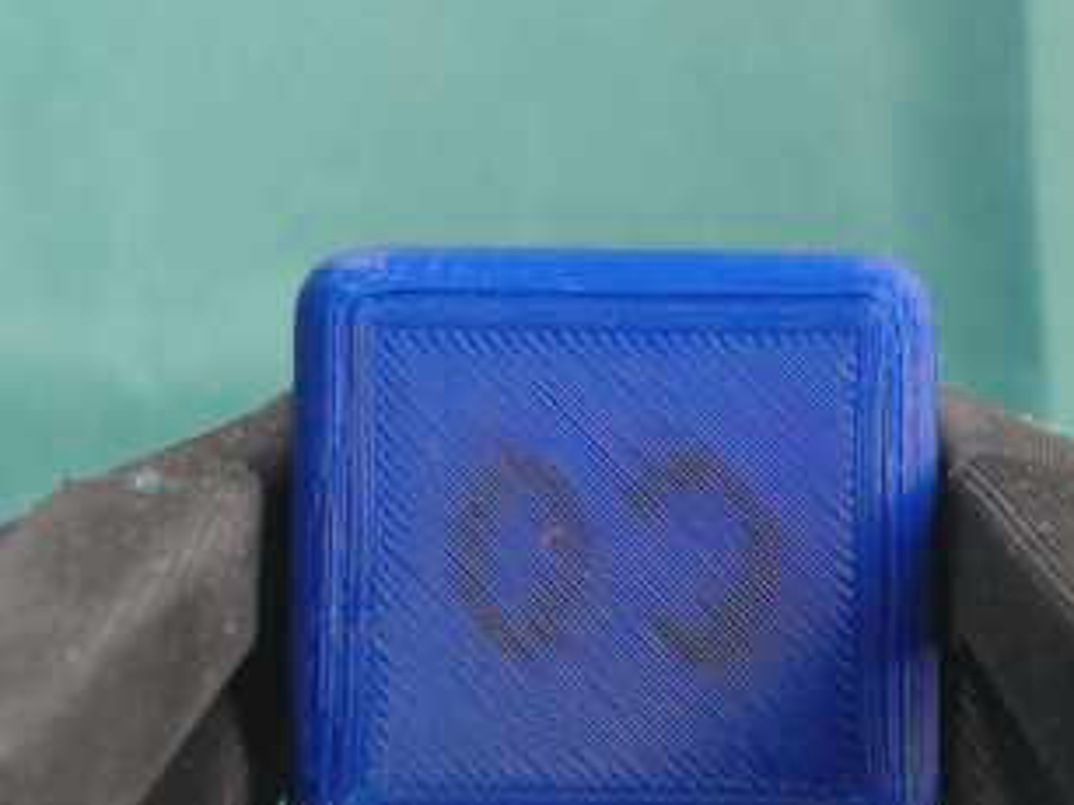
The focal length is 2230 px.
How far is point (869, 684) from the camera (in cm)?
14.2
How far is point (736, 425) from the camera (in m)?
0.144
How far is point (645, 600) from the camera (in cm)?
14.3
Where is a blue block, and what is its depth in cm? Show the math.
Location: (617, 495)
Opposite edges: (295, 561), (925, 561)
Size in pixels = 925 - 295 = 630 px
Physical size ≈ 4.1 cm
Distance from the camera = focal length · physical size / size in pixels = 2230 · 4.1 / 630 = 14.5 cm
